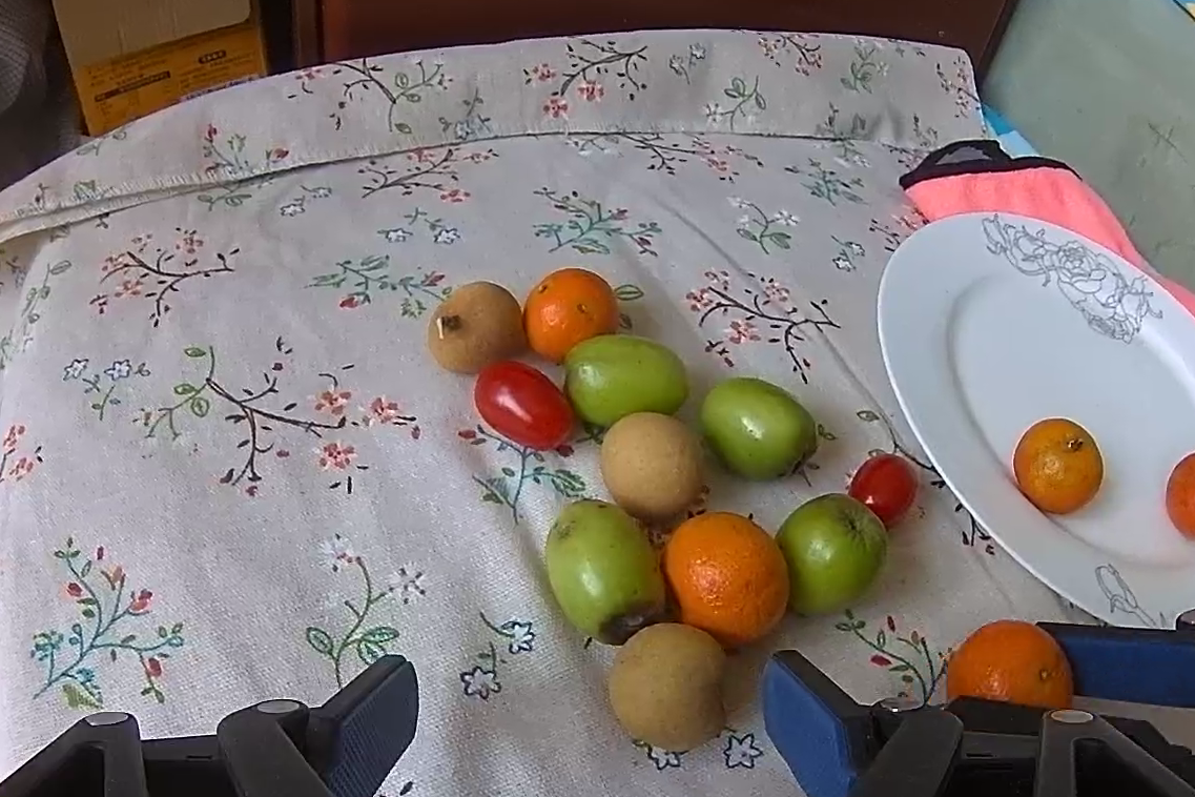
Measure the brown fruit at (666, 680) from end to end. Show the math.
Physical size ≈ 3.0 cm
Endpoints: (664, 751), (669, 622)
Size in the image = sqrt((669 - 664)^2 + (751 - 622)^2) = 129 px
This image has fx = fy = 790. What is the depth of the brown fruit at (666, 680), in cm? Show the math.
Depth = focal length * physical size / size in the image = 790 * 3.0 / 129 = 18.4 cm
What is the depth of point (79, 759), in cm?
7.5
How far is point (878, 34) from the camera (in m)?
0.41
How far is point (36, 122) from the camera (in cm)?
37.5
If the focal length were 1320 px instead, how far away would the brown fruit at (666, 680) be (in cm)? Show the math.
Depth = focal length * physical size / size in the image = 1320 * 3.0 / 129 = 30.7 cm
